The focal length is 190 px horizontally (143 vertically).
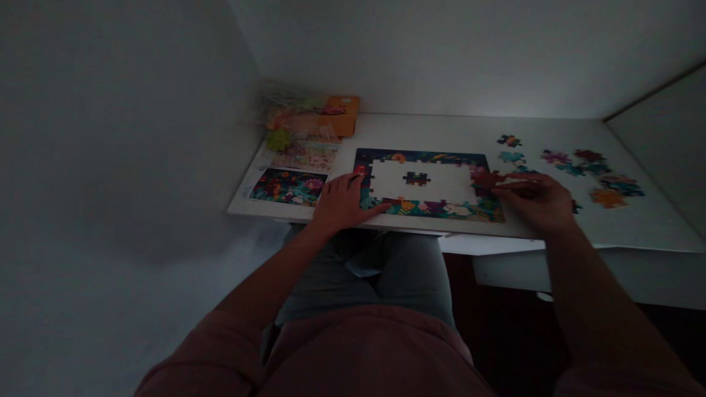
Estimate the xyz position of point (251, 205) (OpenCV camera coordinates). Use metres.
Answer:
(-0.222, 0.021, 0.402)

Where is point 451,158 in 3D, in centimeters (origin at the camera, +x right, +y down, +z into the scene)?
(23.3, -12.5, 47.8)

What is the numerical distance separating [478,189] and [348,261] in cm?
58.4

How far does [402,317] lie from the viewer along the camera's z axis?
364mm

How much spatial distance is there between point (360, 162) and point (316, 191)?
0.475ft

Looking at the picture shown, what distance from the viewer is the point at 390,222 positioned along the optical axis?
0.388 metres

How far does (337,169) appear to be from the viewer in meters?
0.455

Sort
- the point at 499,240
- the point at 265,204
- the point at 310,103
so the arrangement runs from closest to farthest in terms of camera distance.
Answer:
the point at 265,204
the point at 310,103
the point at 499,240

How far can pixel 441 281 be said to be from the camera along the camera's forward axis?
470mm

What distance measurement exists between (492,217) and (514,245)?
10.17 inches

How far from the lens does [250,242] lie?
0.517 meters

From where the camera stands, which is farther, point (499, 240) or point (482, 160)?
point (499, 240)

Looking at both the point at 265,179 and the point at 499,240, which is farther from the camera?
the point at 499,240

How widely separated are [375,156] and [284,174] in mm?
231

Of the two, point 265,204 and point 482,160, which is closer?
point 265,204

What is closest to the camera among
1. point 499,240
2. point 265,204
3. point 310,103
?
point 265,204

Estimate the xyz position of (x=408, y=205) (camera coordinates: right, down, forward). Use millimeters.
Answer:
(115, 20, 408)

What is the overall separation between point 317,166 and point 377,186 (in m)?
0.155

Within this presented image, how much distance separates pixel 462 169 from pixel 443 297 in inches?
15.12

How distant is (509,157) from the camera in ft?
1.588

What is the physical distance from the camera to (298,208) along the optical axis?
0.401 meters

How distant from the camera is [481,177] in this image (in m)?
0.413

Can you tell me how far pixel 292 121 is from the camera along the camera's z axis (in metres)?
0.468
